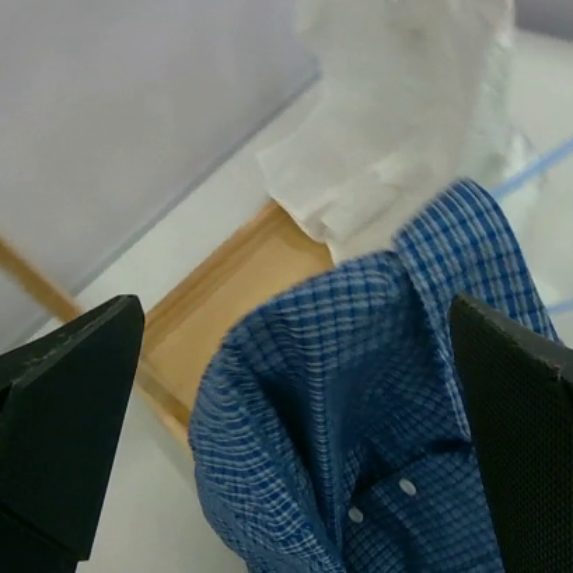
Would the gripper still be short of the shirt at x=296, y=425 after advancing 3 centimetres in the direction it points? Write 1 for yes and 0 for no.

0

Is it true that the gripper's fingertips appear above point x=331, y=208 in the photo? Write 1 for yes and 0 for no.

0

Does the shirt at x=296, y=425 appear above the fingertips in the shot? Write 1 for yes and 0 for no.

0

